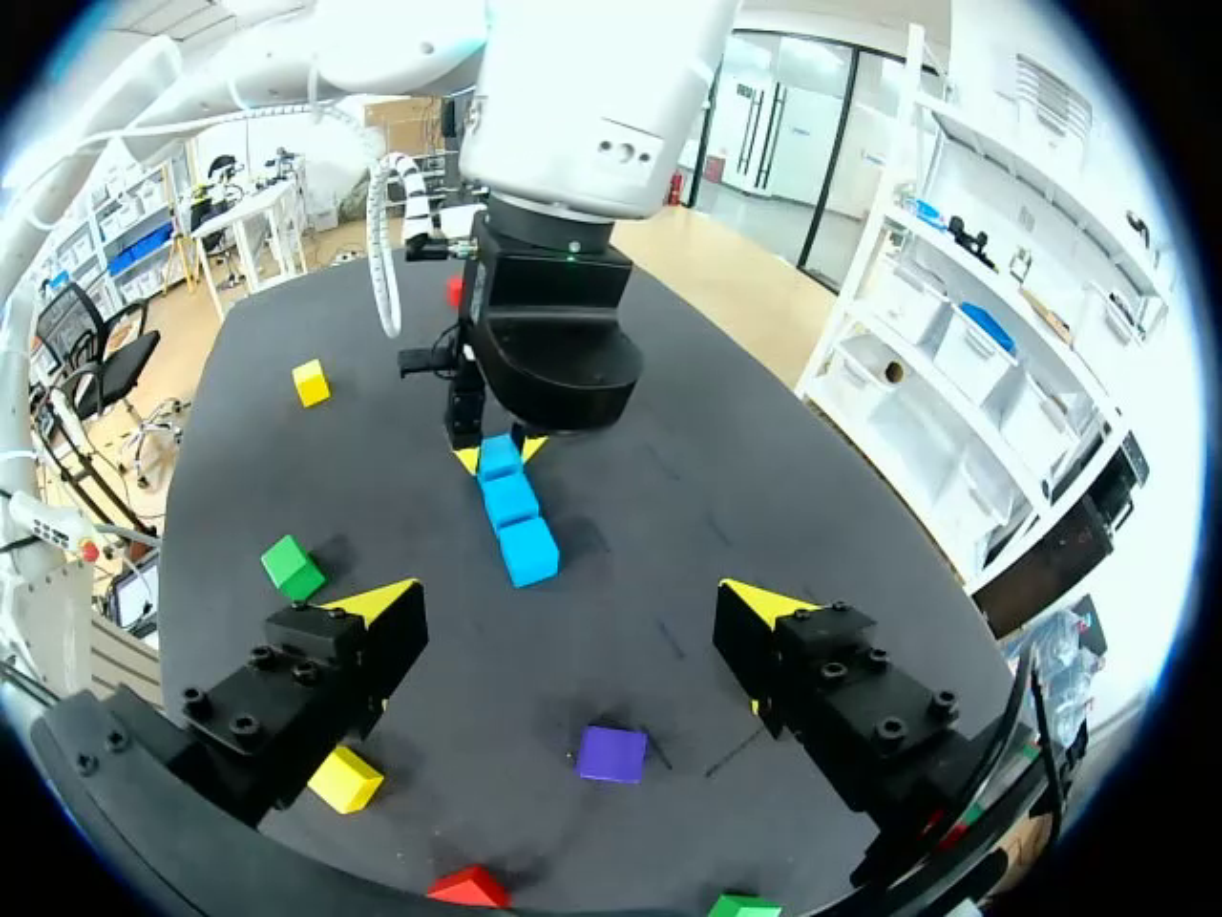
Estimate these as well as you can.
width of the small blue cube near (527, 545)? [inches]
1.3 in

